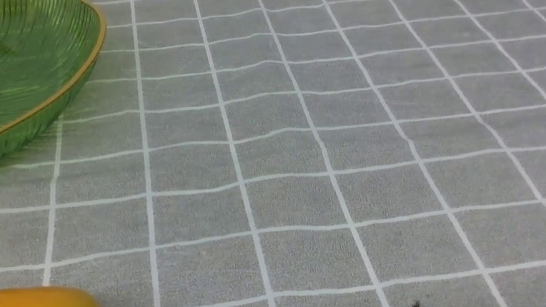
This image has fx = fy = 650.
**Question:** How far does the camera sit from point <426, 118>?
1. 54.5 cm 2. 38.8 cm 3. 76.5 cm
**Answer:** 2

